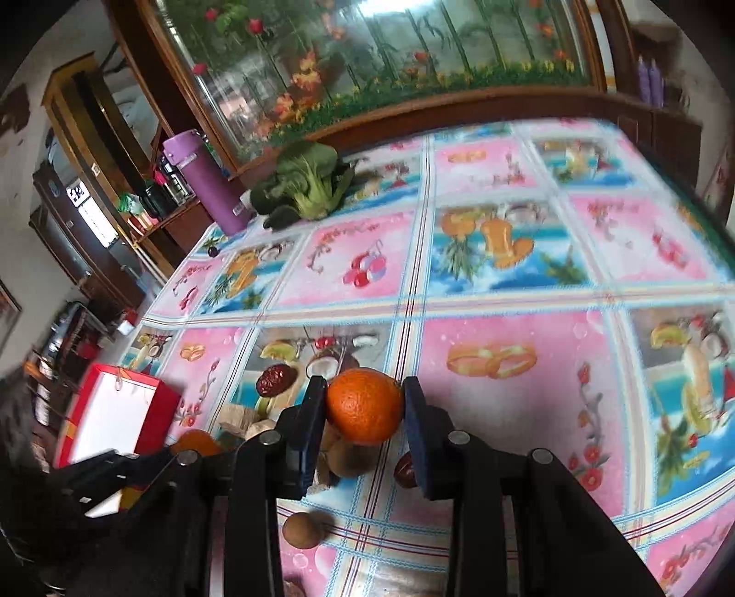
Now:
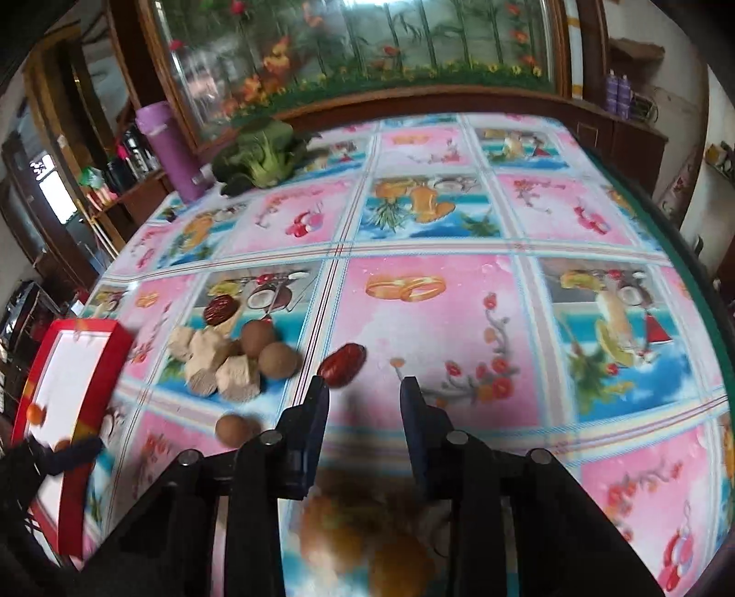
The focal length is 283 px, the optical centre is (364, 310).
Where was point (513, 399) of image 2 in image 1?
[601, 489]
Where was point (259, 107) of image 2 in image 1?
[295, 125]
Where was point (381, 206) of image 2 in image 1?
[451, 247]
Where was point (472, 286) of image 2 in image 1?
[565, 356]
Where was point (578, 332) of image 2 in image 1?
[666, 403]
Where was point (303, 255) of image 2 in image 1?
[368, 313]
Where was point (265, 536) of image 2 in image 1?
on the gripper
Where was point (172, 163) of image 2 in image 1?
[208, 194]
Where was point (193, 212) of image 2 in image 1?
[236, 247]
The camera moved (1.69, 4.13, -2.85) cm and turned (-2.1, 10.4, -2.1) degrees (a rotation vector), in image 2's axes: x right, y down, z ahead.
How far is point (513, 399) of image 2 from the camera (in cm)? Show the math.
Same point in image 1: (601, 489)
Lens distortion: too large to triangulate
Depth by eye ≈ 12.9 cm
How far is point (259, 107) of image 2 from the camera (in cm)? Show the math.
Same point in image 1: (295, 125)
Lens distortion: too large to triangulate
Depth by eye ≈ 99.4 cm
